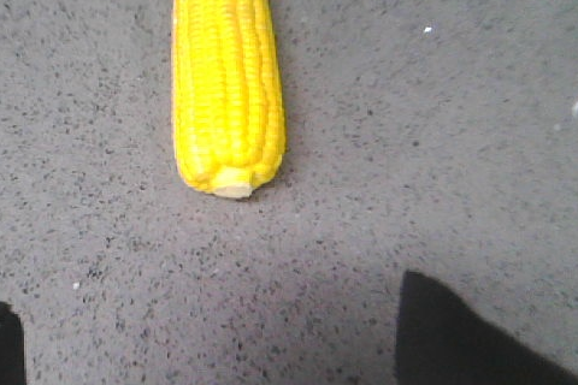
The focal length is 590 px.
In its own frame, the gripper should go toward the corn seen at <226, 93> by 6 mm right and 15 mm up.
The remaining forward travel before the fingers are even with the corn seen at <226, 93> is 156 mm.
